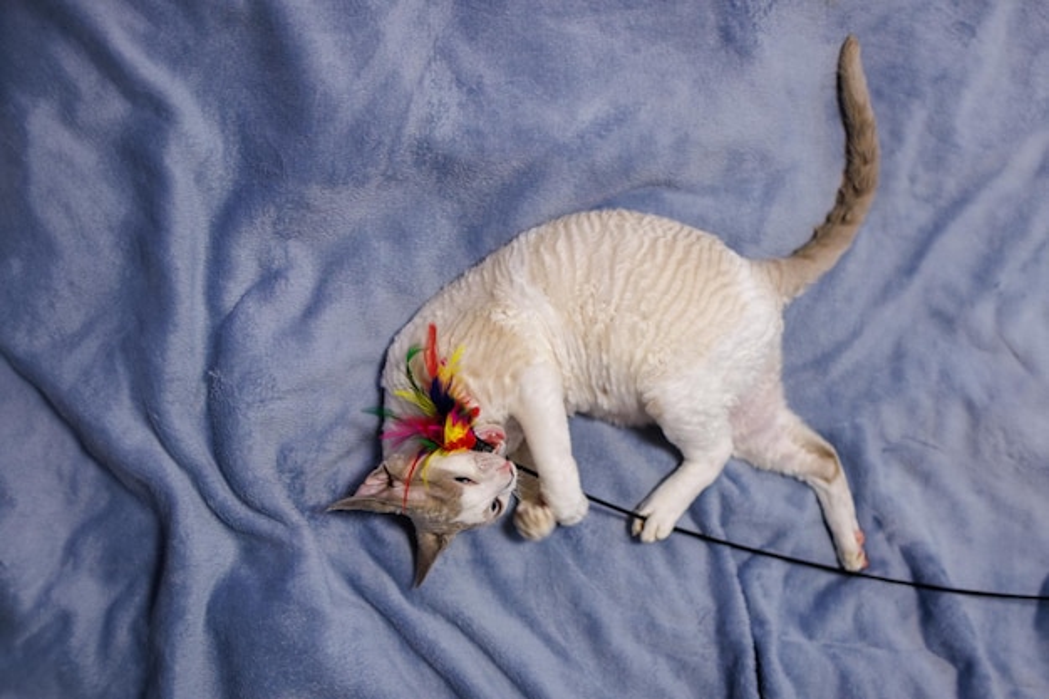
1. Compute the depth of the black toy string seen at 830,570 in camera coordinates.
(a) 106.8 cm (b) 10.9 cm (c) 50.0 cm (d) 23.4 cm
(a)
2. Estimate the camera's range to the spot at 305,540.
(a) 104.5 cm (b) 182.0 cm (c) 60.0 cm (d) 316.9 cm
(a)
3. Now find how far the spot at 300,557 is from the spot at 1004,404.
(a) 93.6 cm (b) 60.8 cm (c) 144.1 cm
(b)
4. i need the depth for the spot at 594,57
(a) 103.6 cm (b) 50.5 cm
(a)
